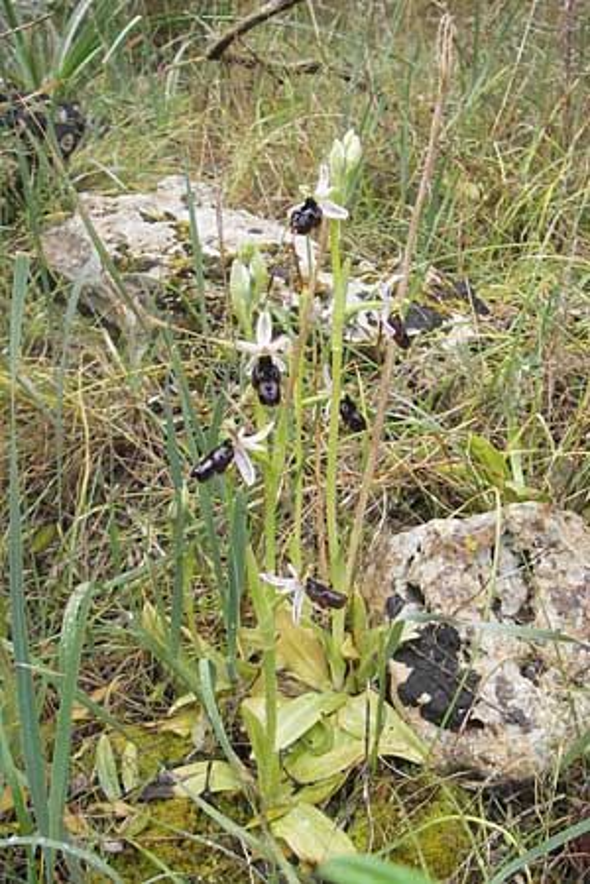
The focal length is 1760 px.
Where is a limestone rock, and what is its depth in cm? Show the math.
Position in the image: (223, 234)
Opposite edges: (46, 230), (486, 309)
Size in pixels = √((486 − 46)² + (309 − 230)²) = 447 px
Physical size ≈ 34.9 cm
Distance from the camera = focal length × physical size / size in pixels = 1760 × 34.9 / 447 = 137.4 cm
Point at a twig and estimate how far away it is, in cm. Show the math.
Position in the image: (402, 289)
Opposite edges: (347, 588), (449, 18)
Size in pixels = √((449 − 347)² + (588 − 18)²) = 579 px
Physical size ≈ 29.2 cm
Distance from the camera = focal length × physical size / size in pixels = 1760 × 29.2 / 579 = 88.8 cm
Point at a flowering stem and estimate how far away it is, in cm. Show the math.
Position in the image: (335, 448)
Opposite edges: (335, 221), (335, 684)
Size in pixels = 684 − 221 = 463 px
Physical size ≈ 24.0 cm
Distance from the camera = focal length × physical size / size in pixels = 1760 × 24.0 / 463 = 91.2 cm
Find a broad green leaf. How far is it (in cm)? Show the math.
Position in the image: (295, 714)
Opposite edges: (260, 721), (345, 702)
Size in pixels = √((345 − 260)² + (721 − 702)²) = 87 px
Physical size ≈ 4.7 cm
Distance from the camera = focal length × physical size / size in pixels = 1760 × 4.7 / 87 = 95.1 cm
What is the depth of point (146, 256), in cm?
137.0
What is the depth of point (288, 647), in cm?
98.5
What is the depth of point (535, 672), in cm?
97.0
